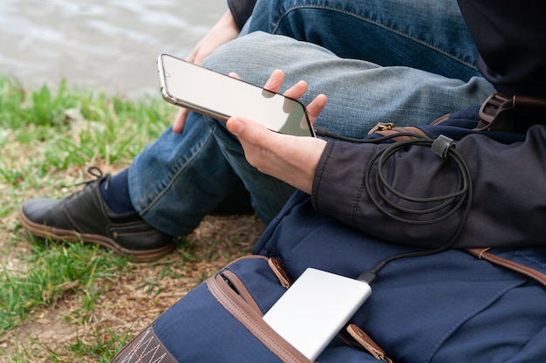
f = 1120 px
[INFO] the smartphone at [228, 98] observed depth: 116.9 cm.
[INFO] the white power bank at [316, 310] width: 6.3 cm.
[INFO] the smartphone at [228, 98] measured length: 17.4 cm.
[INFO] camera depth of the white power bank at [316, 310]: 103.9 cm.
